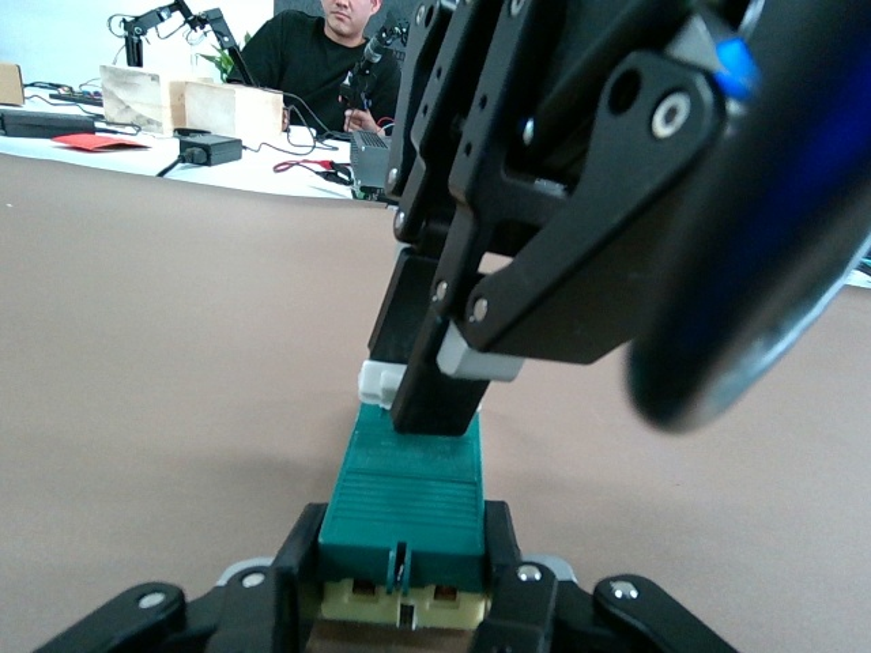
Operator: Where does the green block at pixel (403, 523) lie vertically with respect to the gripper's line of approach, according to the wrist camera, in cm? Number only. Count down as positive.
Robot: -1.7
